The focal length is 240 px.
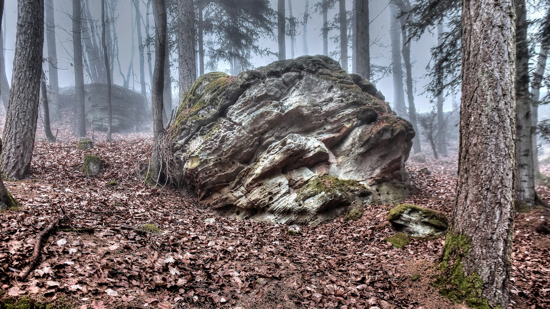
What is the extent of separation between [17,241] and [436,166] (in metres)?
18.3

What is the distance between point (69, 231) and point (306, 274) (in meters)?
3.81

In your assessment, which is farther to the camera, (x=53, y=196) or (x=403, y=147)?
(x=403, y=147)

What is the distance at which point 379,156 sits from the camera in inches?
327

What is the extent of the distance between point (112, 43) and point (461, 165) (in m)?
46.4

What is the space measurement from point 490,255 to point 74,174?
10324 millimetres

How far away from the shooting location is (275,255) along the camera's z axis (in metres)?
4.61

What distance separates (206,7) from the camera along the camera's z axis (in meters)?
18.6

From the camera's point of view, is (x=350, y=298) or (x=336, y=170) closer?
(x=350, y=298)

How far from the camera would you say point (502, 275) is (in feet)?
10.3

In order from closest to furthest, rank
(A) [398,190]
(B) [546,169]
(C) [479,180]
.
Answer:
(C) [479,180] → (A) [398,190] → (B) [546,169]

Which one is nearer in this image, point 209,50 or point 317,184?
point 317,184

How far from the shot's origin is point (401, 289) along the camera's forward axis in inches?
143

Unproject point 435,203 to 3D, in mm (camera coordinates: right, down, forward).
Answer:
(4762, 1446, 7207)

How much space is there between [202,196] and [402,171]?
6.97 m

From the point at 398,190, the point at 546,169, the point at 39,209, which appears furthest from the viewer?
the point at 546,169

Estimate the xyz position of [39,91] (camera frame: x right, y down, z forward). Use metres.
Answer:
(-7.04, -1.89, 7.27)

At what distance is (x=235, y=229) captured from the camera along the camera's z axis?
5984 mm

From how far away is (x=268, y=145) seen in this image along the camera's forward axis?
8.41 metres

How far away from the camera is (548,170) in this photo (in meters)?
13.4

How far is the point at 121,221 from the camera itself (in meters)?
4.90

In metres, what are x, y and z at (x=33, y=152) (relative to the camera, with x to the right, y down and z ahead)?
(-9.14, -0.09, 9.21)

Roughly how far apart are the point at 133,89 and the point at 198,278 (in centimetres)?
3178
